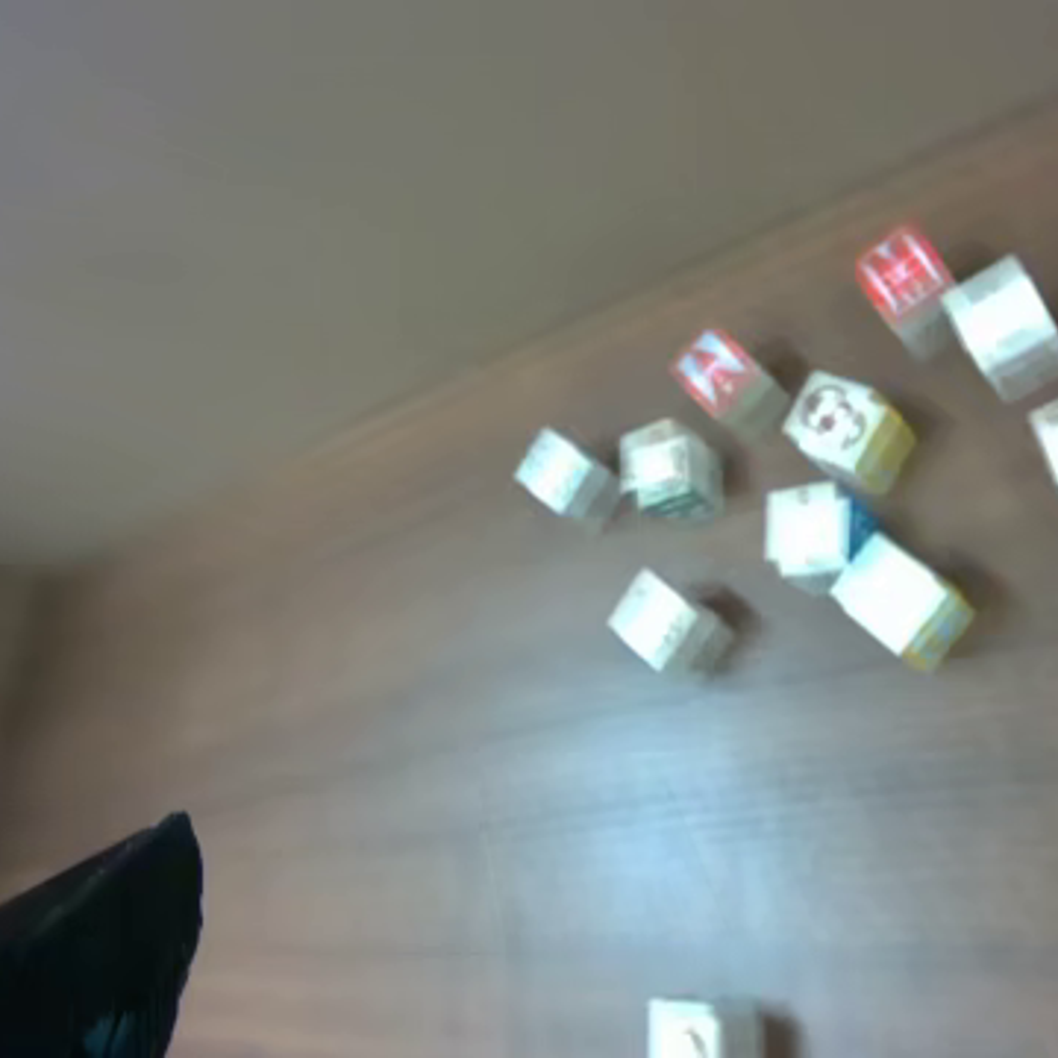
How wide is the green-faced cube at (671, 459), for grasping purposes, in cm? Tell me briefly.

The green-faced cube at (671, 459): about 4.5 centimetres.

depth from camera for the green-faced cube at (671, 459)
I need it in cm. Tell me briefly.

Around 42.6 centimetres.

